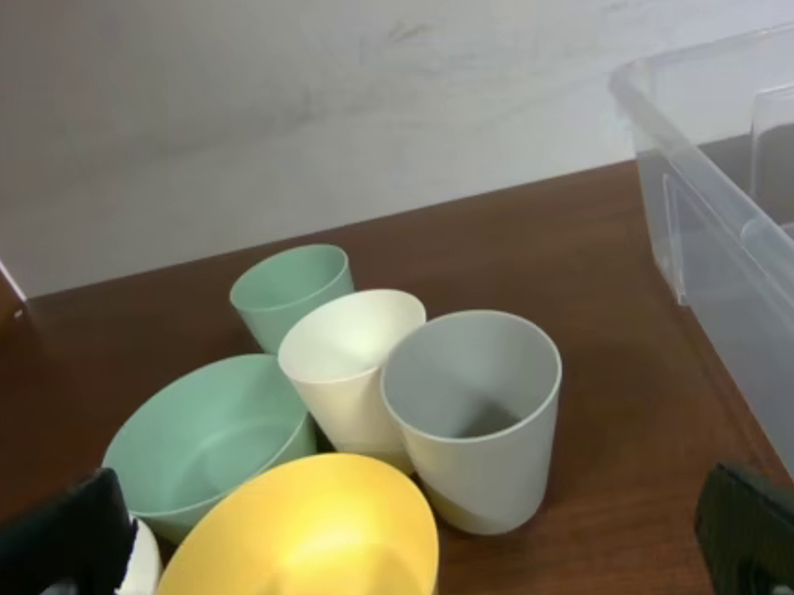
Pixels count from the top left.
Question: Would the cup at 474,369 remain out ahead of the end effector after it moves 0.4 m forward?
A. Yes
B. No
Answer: B

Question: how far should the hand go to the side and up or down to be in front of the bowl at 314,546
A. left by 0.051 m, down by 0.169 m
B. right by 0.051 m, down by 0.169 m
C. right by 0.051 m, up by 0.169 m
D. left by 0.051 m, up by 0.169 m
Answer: A

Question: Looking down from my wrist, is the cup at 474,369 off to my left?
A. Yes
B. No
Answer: B

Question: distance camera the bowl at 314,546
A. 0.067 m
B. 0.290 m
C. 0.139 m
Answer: B

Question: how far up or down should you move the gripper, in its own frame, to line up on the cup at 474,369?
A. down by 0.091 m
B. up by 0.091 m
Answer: A

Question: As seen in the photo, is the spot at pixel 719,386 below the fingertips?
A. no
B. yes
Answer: A

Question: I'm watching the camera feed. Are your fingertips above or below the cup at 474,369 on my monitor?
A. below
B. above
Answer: A

